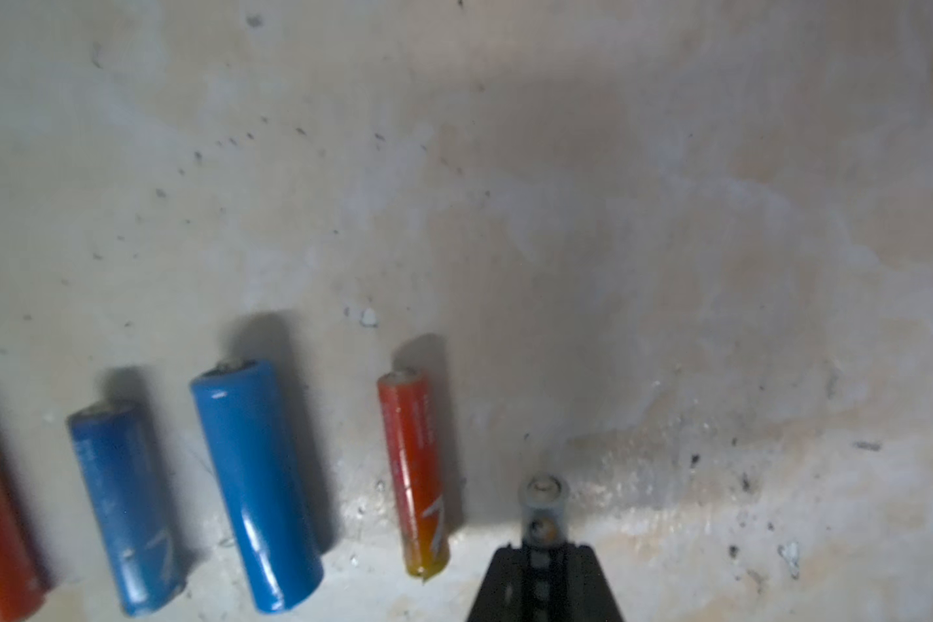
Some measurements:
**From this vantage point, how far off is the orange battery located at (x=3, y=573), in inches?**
I'd estimate 4 inches.

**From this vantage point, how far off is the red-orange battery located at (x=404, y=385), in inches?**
I'd estimate 4 inches.

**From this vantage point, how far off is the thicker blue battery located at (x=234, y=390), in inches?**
I'd estimate 3 inches.

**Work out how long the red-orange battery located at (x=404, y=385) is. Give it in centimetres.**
close to 4 centimetres

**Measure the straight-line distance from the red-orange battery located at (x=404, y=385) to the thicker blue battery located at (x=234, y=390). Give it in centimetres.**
roughly 3 centimetres

